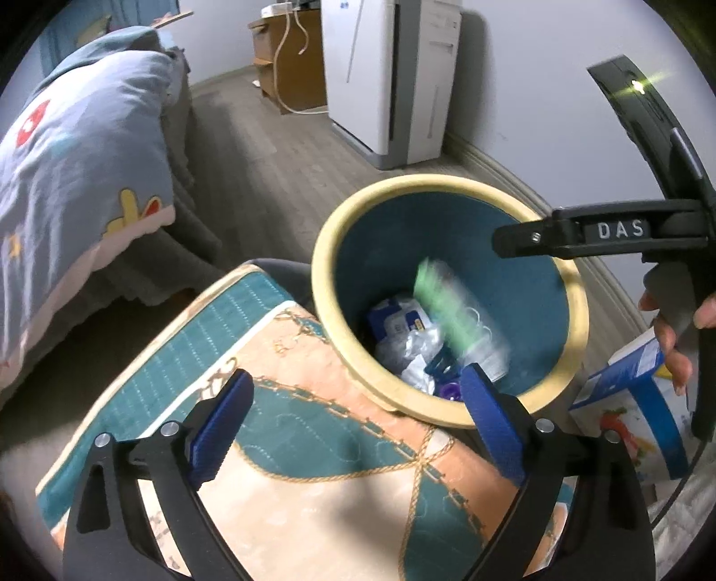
1. How far does the camera sit from the spot at pixel 158,216?
A. 66.6 cm
B. 46.2 cm
C. 32.1 cm
D. 22.3 cm
D
2. How far from the camera would you say the spot at pixel 311,443 is?
A. 33.0 cm
B. 9.2 cm
C. 17.4 cm
D. 62.3 cm
C
3. How much distance separates the camera from the spot at pixel 350,460?
A. 16.8 cm
B. 35.5 cm
C. 8.0 cm
A
4. How distant is the spot at pixel 182,445 from the spot at pixel 158,216?
A. 9.0 cm
B. 25.9 cm
C. 15.2 cm
D. 5.3 cm
B
